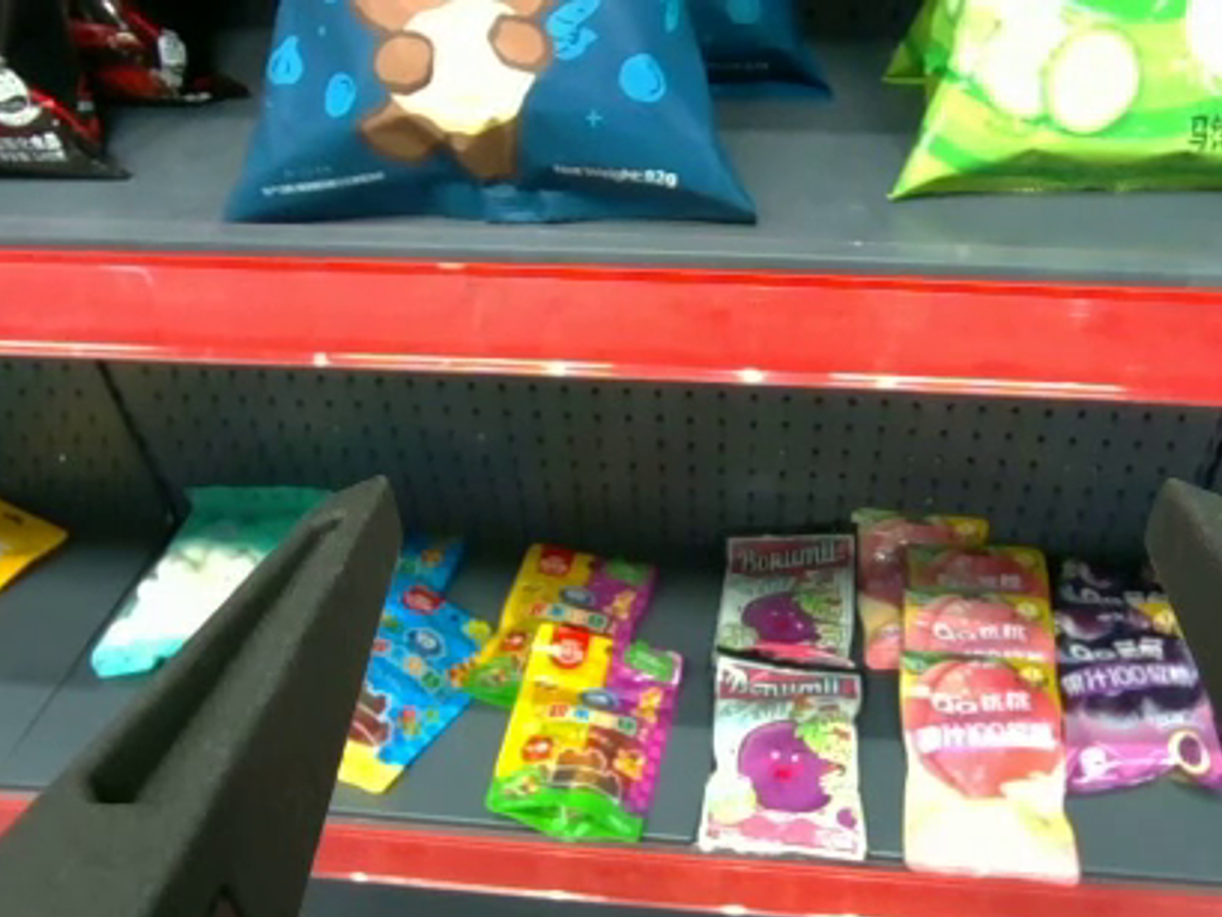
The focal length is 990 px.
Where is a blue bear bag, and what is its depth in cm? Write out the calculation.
Pixel: (479, 109)
Edge pixels: (264, 110), (709, 110)
Size in pixels = 709 - 264 = 445 px
Real size ~ 17.1 cm
Distance from the camera = focal length * real size / size in pixels = 990 * 17.1 / 445 = 38.0 cm
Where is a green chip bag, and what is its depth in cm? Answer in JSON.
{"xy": [1103, 94], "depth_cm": 38.8}
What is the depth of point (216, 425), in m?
0.87
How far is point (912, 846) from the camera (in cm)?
64.9
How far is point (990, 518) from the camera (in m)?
0.84
